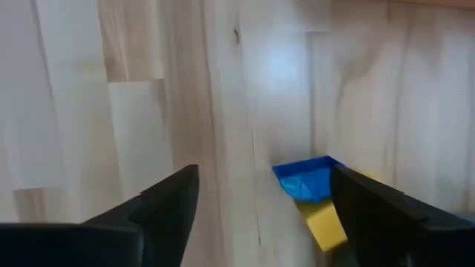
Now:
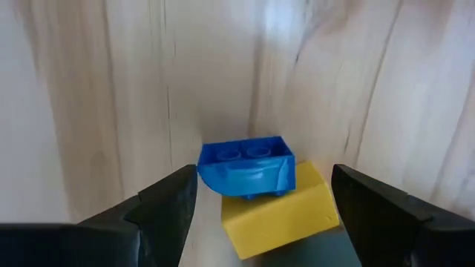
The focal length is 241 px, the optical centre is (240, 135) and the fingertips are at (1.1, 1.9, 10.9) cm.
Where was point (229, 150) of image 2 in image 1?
[295, 167]
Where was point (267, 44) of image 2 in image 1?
[317, 96]
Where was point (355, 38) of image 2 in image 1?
[376, 80]
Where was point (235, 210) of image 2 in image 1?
[311, 210]
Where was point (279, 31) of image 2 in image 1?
[324, 86]
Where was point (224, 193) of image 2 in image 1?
[297, 197]
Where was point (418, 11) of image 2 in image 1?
[418, 53]
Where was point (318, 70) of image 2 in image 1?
[354, 106]
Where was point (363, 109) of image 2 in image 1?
[393, 128]
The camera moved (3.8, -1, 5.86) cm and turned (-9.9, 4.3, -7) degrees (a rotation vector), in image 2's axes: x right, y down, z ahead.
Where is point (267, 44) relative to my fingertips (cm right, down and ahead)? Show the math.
Match in image 1: (317, 96)
Lens distortion: small
Without the rotation = (317, 96) rotated by (9.9, -4.3, 7) degrees = (307, 62)
Shift in x = 307 - 267 = 40 px
Pixels from centre = 307 - 240 = 67 px
Depth = (focal length * move right - pixels from centre * move ahead) / shift = (241 * 3.8 - 67 * 5.86) / 40 = (915.8 - 392.62) / 40 = 523.18 / 40 = 13.1 cm
Right of the camera = (x - centre x) * depth / focal length = (267 - 240) * 13.1 / 241 = 1.5 cm
Down from the camera = (y - centre y) * depth / focal length = (44 - 135) * 13.1 / 241 = -4.9 cm
From the fingertips = (right, down, depth) - fingertips = (1.5, -4.9, 13.1) - (1.1, 1.9, 10.9) = (0.4, -6.8, 2.2) cm
Between the fingers? no
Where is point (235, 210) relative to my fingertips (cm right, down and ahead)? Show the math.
Match in image 1: (311, 210)
Lens distortion: small
Without the rotation = (311, 210) rotated by (9.9, -4.3, 7) degrees = (283, 172)
Shift in x = 283 - 235 = 48 px
Pixels from centre = 283 - 240 = 43 px
Depth = (focal length * move right - pixels from centre * move ahead) / shift = (241 * 3.8 - 43 * 5.86) / 48 = (915.8 - 251.98) / 48 = 663.82 / 48 = 13.8 cm
Right of the camera = (x - centre x) * depth / focal length = (235 - 240) * 13.8 / 241 = -0.3 cm
Down from the camera = (y - centre y) * depth / focal length = (210 - 135) * 13.8 / 241 = 4.3 cm
From the fingertips = (right, down, depth) - fingertips = (-0.3, 4.3, 13.8) - (1.1, 1.9, 10.9) = (-1.4, 2.4, 2.9) cm
Between the fingers? no
